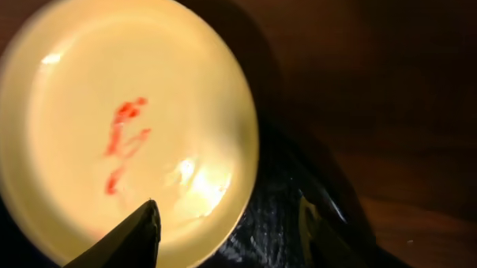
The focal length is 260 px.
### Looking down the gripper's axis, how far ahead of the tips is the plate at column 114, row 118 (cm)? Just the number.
9.5

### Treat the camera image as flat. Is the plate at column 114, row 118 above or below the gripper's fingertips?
above

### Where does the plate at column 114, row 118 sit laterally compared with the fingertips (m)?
left: 0.077

